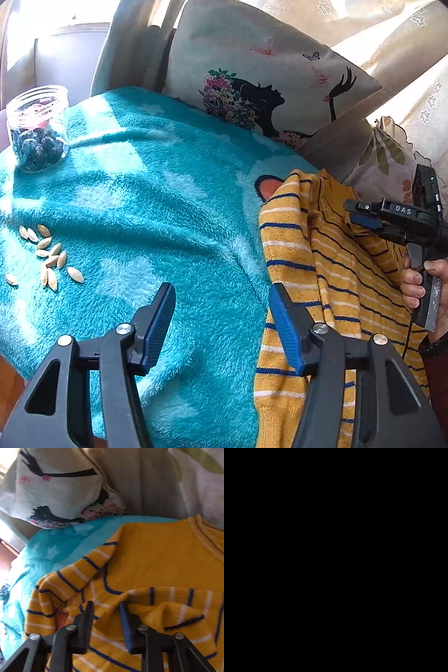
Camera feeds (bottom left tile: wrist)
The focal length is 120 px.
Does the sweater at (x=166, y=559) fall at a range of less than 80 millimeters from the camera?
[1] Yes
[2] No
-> [2] No
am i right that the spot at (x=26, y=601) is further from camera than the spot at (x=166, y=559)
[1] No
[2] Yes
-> [2] Yes
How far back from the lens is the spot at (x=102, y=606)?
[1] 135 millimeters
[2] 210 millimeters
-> [1] 135 millimeters
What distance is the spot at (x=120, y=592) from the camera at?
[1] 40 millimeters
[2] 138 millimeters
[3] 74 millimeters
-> [2] 138 millimeters
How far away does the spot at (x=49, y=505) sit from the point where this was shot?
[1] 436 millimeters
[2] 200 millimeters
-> [2] 200 millimeters
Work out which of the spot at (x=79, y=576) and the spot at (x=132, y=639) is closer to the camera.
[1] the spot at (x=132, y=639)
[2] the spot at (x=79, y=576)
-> [1] the spot at (x=132, y=639)
